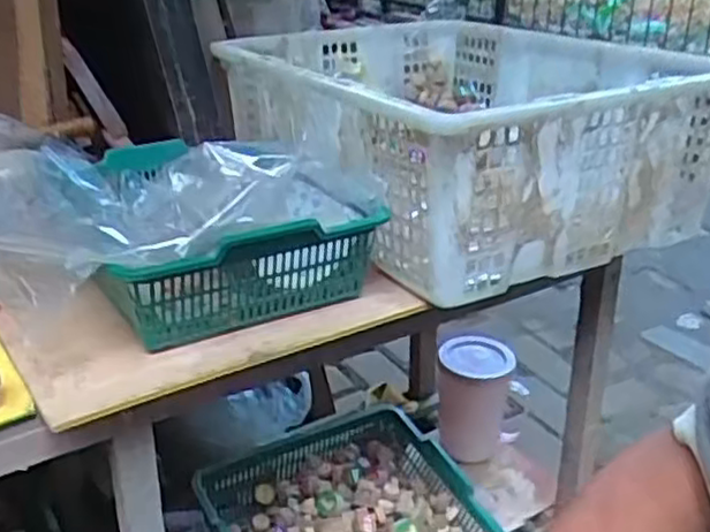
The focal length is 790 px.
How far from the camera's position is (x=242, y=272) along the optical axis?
0.598 metres

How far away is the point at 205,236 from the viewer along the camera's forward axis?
1.831ft

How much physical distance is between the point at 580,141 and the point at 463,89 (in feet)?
1.496

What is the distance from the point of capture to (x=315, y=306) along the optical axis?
655 mm

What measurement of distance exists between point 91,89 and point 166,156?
144 mm

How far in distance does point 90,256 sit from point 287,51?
21.40 inches

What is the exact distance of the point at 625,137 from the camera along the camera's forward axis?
2.235 ft

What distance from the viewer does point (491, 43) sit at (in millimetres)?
1036

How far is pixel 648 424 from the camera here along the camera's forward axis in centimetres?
154.8

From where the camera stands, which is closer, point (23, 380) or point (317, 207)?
point (23, 380)

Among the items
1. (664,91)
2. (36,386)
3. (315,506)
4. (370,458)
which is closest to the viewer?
(36,386)

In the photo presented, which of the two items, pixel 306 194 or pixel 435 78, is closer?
pixel 306 194

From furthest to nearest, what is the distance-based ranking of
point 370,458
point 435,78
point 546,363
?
1. point 546,363
2. point 435,78
3. point 370,458

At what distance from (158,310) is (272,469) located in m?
0.449

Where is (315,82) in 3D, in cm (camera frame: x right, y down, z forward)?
(-3.5, -16.4, 70.6)

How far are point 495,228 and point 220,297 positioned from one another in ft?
0.730

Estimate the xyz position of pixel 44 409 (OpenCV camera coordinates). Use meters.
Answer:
(-0.211, 0.098, 0.531)

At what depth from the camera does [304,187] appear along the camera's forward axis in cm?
72.0

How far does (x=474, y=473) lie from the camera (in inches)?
44.32

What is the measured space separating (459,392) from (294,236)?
21.52 inches

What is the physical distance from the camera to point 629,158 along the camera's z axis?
0.699 metres

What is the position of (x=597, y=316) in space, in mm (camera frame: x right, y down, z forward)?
(264, 55, 880)

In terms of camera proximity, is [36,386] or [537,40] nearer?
[36,386]
